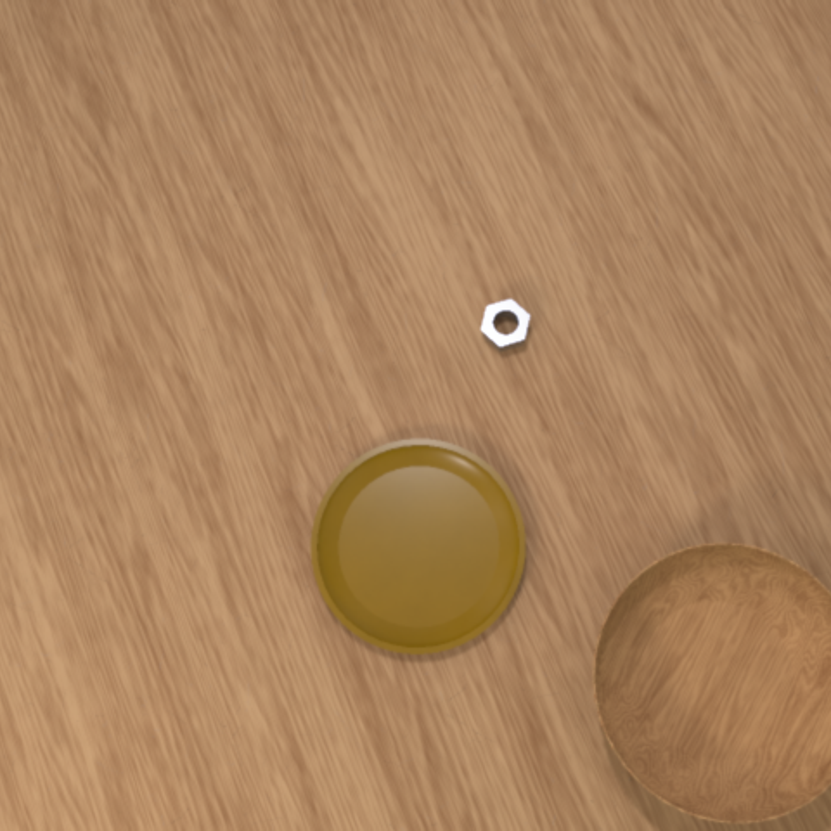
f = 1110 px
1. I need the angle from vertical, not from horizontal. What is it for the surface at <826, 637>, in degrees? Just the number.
43
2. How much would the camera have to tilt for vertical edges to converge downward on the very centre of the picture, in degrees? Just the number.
14
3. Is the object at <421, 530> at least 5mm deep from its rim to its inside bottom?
yes
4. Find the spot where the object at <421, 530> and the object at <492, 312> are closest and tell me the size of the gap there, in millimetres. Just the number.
80
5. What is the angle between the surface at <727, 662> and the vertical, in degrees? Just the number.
90
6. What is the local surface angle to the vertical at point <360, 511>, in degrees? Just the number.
90
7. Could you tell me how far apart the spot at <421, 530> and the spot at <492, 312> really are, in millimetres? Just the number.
169
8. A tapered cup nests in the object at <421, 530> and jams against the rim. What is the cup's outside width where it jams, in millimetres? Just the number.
145
